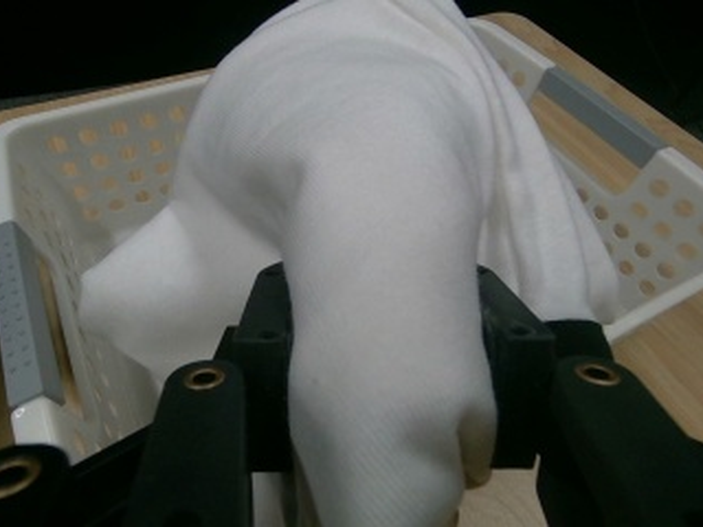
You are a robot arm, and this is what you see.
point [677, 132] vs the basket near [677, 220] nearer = basket near [677, 220]
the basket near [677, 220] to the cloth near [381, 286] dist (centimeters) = 23.8
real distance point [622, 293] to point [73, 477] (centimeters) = 29.1
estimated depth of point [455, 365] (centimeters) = 6.4
